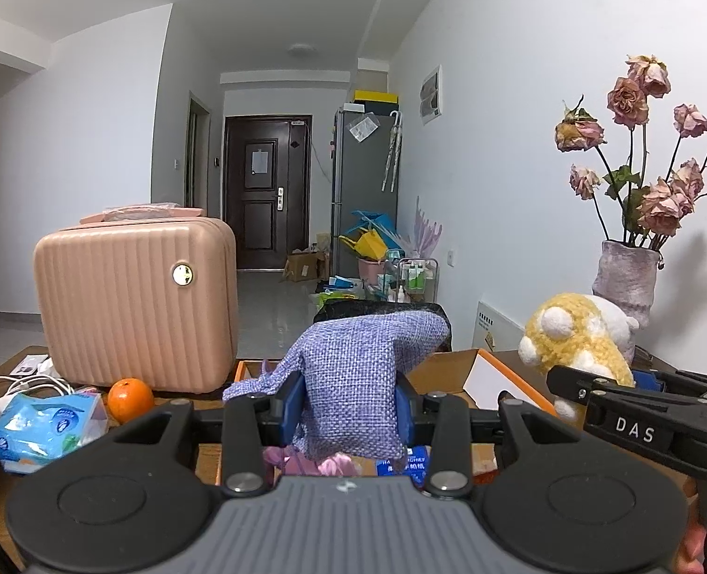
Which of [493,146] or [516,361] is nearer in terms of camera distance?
[516,361]

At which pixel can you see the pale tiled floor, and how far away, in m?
(275, 313), 3.138 m

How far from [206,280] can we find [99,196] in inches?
102.55

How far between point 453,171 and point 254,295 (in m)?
2.518

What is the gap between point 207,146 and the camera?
3556 millimetres

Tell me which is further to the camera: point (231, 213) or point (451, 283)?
point (231, 213)

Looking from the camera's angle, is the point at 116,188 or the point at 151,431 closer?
the point at 151,431

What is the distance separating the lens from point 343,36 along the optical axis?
2.826 metres

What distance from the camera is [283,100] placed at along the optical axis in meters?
4.116

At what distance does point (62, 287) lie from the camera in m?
0.349

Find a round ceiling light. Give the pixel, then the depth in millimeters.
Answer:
(304, 50), 3172 millimeters

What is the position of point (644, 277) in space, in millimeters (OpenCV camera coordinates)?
(506, -19, 452)

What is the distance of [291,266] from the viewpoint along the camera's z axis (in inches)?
165.59

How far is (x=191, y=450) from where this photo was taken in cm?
7.9

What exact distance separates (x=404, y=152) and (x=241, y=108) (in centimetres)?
264.6

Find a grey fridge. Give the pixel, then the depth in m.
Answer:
(365, 194), 2.916 m

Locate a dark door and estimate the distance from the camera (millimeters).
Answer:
(267,193), 4463 millimeters

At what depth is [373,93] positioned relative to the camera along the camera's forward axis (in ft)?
9.317

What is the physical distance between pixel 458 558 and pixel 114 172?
292.0 centimetres

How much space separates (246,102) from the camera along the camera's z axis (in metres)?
4.043

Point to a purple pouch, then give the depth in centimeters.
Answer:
(357, 379), 13.1 centimeters

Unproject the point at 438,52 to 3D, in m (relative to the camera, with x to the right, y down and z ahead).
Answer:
(0.546, -1.509, 1.836)
